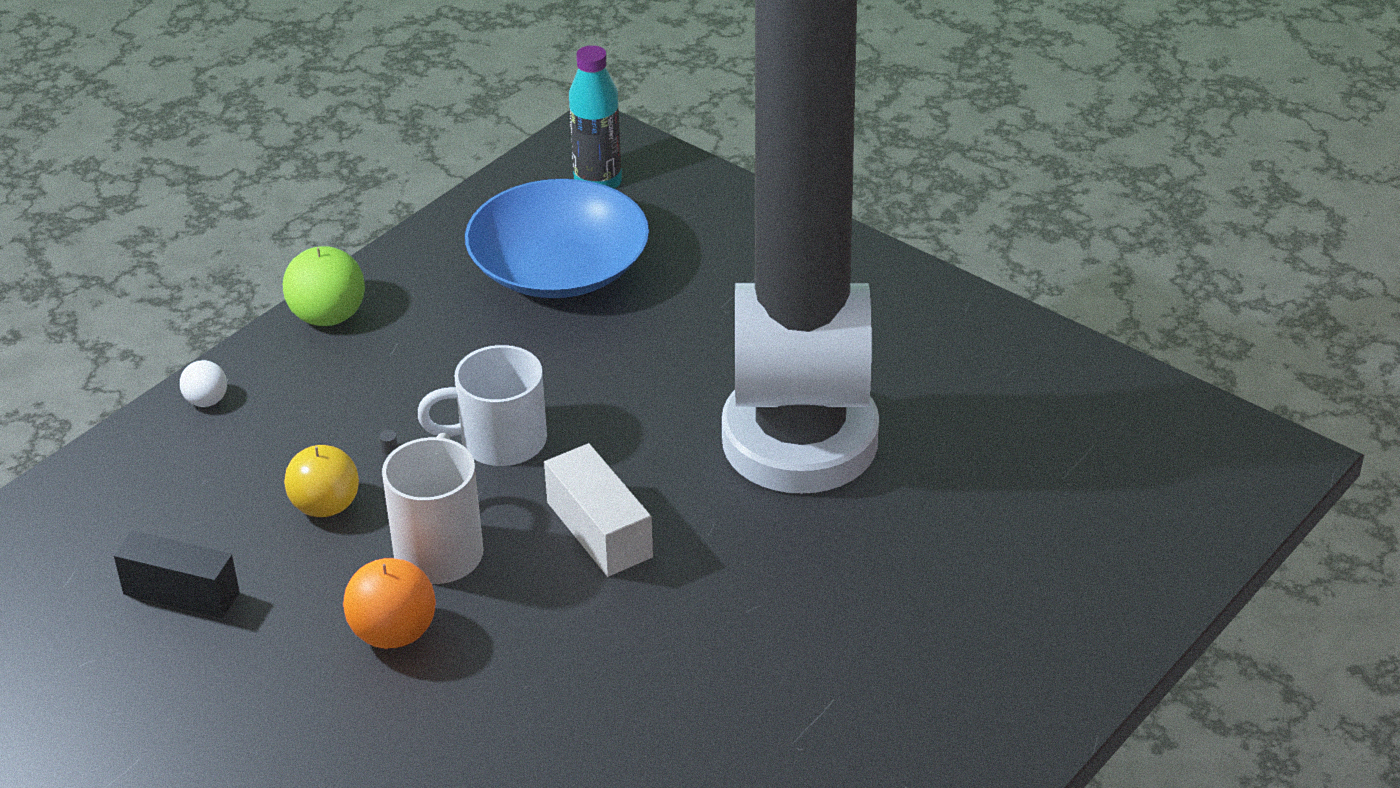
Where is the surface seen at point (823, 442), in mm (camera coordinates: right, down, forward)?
(110, 43, 2071)

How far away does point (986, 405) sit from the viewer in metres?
2.16

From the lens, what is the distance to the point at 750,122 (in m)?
3.73

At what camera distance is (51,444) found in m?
3.17

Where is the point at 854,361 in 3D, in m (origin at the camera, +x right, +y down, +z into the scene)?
(0.132, -0.028, 1.995)

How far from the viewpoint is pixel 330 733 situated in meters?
1.87

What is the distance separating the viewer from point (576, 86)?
234.9cm

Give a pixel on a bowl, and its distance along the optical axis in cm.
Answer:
(556, 237), 235.5 cm

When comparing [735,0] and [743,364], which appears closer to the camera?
[743,364]

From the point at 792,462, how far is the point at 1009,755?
13.70 inches

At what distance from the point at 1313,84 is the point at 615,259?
1861 mm

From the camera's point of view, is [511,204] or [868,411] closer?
[868,411]

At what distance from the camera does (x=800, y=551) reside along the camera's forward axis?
2.02 m

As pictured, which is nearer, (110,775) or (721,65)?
(110,775)

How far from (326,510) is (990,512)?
0.58 meters

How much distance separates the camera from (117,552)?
1963mm

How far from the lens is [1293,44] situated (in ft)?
12.73

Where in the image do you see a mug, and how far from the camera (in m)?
(439, 520), 1.947 m

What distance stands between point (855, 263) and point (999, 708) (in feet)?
1.94
